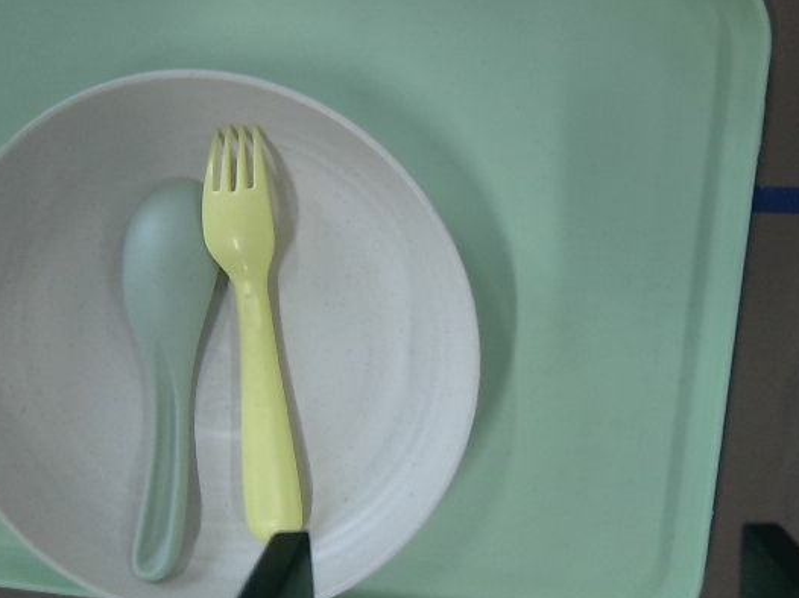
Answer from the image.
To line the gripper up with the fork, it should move 0.10 m to the left and 0.07 m up.
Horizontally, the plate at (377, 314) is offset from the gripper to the left.
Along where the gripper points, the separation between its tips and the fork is 0.10 m.
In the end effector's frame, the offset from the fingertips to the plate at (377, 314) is 0.05 m to the left, 0.04 m up and 0.12 m forward.
